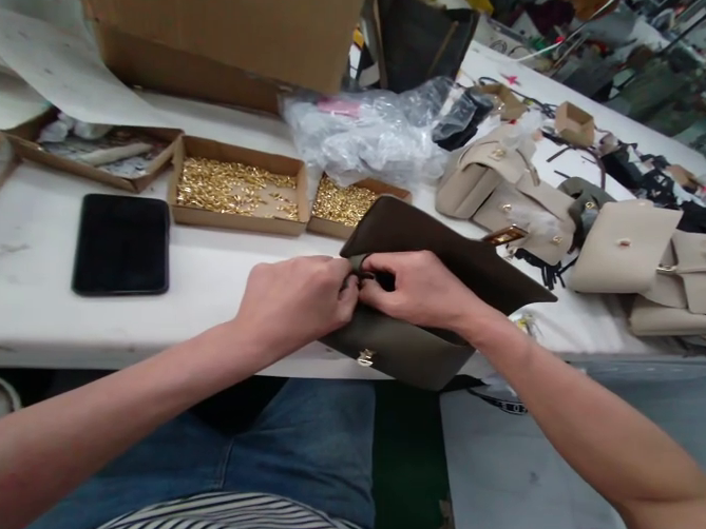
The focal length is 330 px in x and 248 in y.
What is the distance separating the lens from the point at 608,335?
62.3 cm

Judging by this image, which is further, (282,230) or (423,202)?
(423,202)

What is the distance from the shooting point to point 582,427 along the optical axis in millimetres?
238

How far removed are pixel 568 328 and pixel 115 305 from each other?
704 mm

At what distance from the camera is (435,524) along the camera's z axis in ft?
3.101

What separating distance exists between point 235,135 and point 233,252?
252 millimetres

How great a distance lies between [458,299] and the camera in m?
0.294

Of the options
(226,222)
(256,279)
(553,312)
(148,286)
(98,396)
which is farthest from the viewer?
(553,312)

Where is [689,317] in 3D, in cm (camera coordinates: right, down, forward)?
(65.8, 13.6, 57.1)

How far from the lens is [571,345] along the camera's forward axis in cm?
55.3

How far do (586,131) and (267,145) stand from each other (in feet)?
4.017

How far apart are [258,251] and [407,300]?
9.85 inches

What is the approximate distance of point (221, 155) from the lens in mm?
529

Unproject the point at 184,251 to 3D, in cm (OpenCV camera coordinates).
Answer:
(-20.1, -1.8, 43.3)

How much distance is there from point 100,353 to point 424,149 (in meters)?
0.569

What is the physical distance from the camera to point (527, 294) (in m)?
0.343

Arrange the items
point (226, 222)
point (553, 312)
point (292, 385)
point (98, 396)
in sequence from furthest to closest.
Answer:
point (553, 312)
point (292, 385)
point (226, 222)
point (98, 396)

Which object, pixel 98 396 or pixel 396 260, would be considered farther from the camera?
pixel 396 260

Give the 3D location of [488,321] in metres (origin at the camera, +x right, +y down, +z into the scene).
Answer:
(0.123, 0.069, 0.283)

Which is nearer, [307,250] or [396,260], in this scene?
[396,260]

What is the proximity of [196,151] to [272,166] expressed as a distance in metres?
0.100

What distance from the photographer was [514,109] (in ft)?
3.321

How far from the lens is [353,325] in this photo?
34.2 cm
